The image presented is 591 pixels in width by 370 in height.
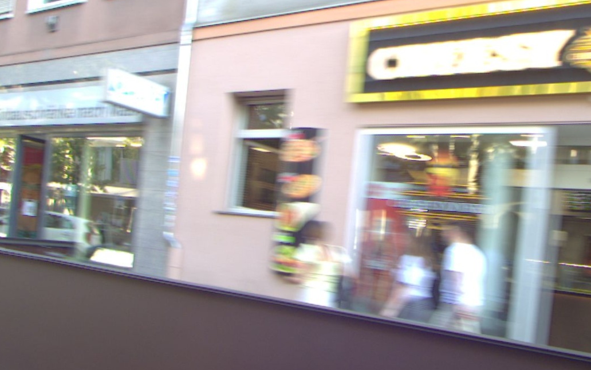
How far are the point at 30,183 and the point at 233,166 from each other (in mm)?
7885

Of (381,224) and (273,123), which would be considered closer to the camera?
(381,224)

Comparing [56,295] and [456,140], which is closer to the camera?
[56,295]

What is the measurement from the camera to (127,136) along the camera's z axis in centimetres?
1007

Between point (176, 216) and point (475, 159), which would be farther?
point (475, 159)

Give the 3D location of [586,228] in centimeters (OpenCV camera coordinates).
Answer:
(546, 76, 1021)

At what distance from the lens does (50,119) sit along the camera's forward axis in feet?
36.9

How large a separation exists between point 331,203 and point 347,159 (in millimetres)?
593

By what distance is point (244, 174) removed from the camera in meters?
9.38

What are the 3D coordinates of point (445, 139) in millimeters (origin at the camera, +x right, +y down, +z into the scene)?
(1933, -558, 7275)

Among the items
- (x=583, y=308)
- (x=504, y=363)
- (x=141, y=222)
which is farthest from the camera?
(x=141, y=222)

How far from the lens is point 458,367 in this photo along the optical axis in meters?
5.68

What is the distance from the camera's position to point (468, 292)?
5.61 meters

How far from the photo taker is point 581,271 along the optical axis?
10.2 metres

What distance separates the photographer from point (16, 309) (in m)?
3.74

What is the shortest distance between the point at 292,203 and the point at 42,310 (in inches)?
180

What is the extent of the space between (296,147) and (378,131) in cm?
119

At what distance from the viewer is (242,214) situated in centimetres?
836

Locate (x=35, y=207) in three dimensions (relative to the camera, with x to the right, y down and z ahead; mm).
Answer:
(-5464, 491, 12474)

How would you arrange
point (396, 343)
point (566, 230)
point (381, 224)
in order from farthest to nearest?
point (566, 230), point (381, 224), point (396, 343)

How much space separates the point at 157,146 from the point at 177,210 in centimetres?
113

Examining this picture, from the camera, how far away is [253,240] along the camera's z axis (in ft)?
27.0

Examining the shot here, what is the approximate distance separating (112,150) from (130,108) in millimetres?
5113
